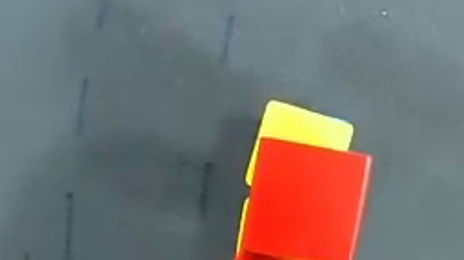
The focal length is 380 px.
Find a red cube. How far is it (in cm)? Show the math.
Location: (306, 204)
Edge pixels: (249, 193), (362, 213)
Apparent size = √((362 - 249)² + (213 - 193)²) = 115 px
Actual size ≈ 3.0 cm
Depth = focal length · actual size / apparent size = 380 · 3.0 / 115 = 9.9 cm
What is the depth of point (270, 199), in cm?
9.8
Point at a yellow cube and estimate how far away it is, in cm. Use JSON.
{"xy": [293, 122], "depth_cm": 13.0}
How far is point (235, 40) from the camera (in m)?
0.21
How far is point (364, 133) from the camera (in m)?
0.22
